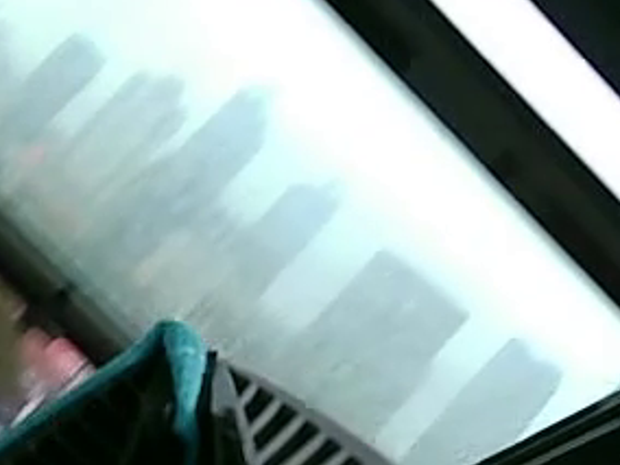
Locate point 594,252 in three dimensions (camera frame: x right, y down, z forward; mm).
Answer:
(183, 13, 662)

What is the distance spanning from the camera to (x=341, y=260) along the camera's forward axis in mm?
723

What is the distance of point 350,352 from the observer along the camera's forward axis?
75.3 centimetres

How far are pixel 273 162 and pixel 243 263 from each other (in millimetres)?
83

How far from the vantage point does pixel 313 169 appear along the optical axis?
0.695 metres

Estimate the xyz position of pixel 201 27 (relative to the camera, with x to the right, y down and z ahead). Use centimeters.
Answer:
(-7.2, -13.8, 66.0)

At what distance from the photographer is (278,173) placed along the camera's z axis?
0.699m

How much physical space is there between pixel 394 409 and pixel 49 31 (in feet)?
1.246

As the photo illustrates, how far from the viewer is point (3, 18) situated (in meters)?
0.667

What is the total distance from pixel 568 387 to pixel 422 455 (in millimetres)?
124

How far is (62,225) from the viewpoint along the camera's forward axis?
28.77 inches

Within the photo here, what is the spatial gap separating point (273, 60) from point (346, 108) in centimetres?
5.8

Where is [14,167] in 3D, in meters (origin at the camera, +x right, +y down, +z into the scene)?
(-0.218, -0.048, 0.715)

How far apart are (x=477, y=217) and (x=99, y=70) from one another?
280 mm

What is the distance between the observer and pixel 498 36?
600 mm

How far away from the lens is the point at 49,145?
0.705 metres

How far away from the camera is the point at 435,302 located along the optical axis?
2.390 feet

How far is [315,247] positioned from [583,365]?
0.209 metres
